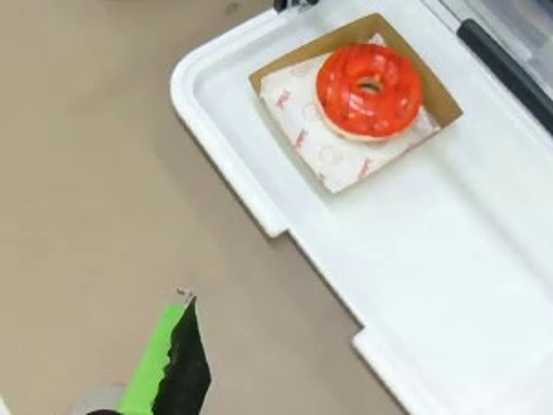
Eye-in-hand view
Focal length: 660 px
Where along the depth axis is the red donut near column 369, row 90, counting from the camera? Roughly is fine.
The depth is 550 mm.
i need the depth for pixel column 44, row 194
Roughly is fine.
Somewhere near 546 mm.
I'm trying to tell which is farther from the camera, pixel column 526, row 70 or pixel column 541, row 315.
Pixel column 541, row 315 sits farther back.
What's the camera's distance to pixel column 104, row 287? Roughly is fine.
520 mm from the camera.
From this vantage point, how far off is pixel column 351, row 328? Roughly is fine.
Maybe 512 mm.
